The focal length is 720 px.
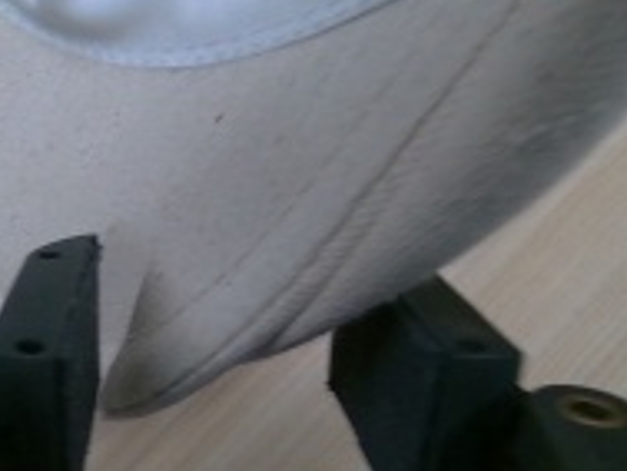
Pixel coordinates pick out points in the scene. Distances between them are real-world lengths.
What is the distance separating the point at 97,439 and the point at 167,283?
100 millimetres

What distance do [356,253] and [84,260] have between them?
0.135 ft

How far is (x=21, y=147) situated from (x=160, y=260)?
0.140 ft

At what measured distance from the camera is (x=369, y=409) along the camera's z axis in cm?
9.9

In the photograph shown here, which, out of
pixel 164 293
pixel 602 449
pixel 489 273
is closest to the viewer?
pixel 602 449

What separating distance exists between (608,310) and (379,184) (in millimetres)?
173

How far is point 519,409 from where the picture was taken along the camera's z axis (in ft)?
0.28

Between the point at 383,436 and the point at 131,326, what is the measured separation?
0.06m

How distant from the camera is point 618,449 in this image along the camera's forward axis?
0.244 feet

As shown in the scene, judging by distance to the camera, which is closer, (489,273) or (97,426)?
(97,426)

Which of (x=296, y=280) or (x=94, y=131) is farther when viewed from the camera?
(x=94, y=131)

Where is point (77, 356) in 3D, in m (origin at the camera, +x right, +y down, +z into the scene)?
(-0.030, 0.015, 0.086)

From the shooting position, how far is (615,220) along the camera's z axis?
25.0 centimetres

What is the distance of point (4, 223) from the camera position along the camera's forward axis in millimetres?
146

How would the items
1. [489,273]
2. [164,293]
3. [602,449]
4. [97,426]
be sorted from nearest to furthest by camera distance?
[602,449] → [164,293] → [97,426] → [489,273]

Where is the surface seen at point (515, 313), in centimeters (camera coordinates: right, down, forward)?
(5.9, 2.4, 23.2)

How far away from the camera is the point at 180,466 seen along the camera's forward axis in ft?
0.65

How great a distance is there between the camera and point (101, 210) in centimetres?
13.5

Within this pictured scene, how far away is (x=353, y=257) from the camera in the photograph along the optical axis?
0.09m

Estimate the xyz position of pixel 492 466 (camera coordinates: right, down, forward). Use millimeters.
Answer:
(20, 27, 87)

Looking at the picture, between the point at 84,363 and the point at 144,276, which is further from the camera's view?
the point at 144,276

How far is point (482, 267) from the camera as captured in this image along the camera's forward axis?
0.782 ft

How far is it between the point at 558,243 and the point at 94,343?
0.574 ft
